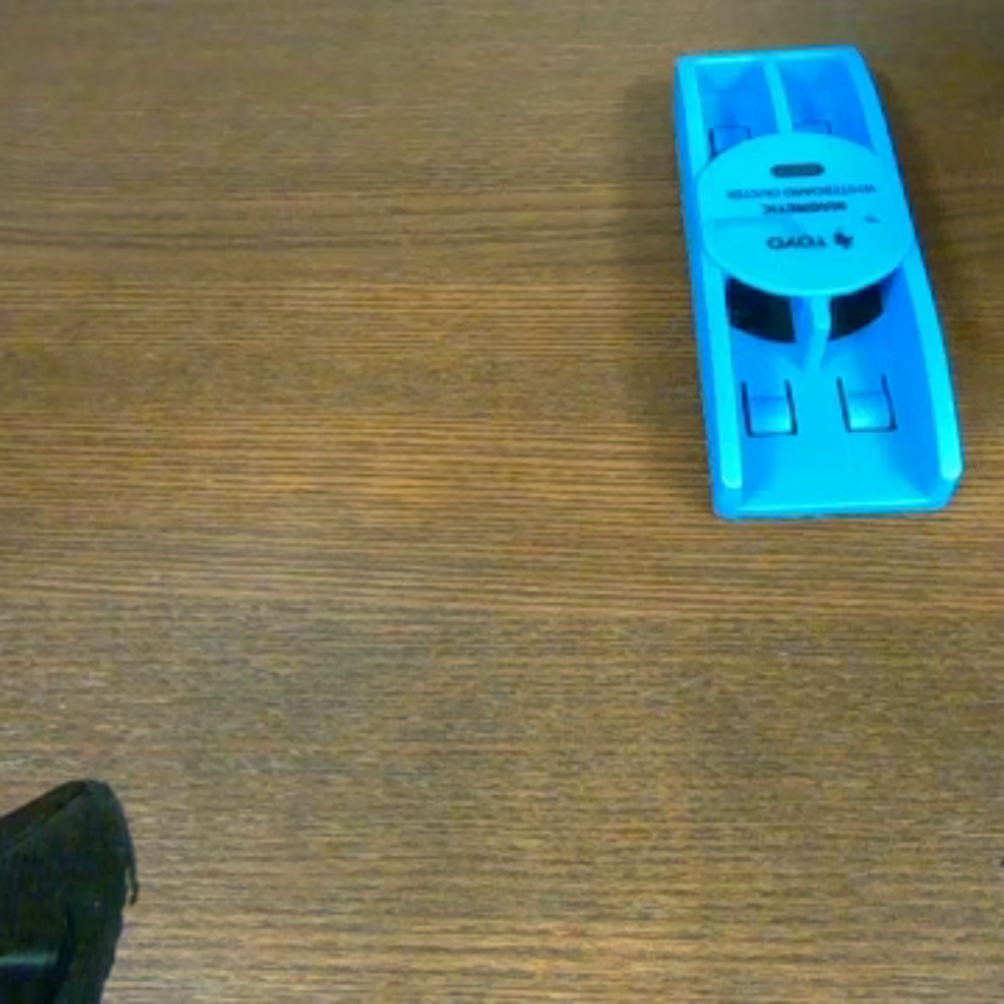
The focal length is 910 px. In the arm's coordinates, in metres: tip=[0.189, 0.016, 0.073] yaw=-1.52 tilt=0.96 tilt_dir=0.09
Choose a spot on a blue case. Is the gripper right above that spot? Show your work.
Blue case: pixel (832, 419)
Going straight down, the gripper lands at: (598, 902)
Offset right in the image ≈ 0.053 m
Offset up in the image ≈ 0.100 m
Image right, in the arm's axes = (cos(yaw), sin(yaw)) = (cos(-1.52), sin(-1.52)) = (0.051, -0.999)
Image up, in the arm's axes = (-sin(yaw), cos(yaw)) = (0.999, 0.051)
Move = offset right × image right + offset up × image up = 0.053 × (0.051, -0.999) + 0.100 × (0.999, 0.051) = (0.103, -0.048) m
Target = tip + move = (0.189, 0.016) + (0.103, -0.048) = (0.292, -0.032) m
Distance to move = √(0.103² + (-0.048)²) = 0.114 m
Lined up (within 0.02 m)? 0.114 ≥ 0.02, so no
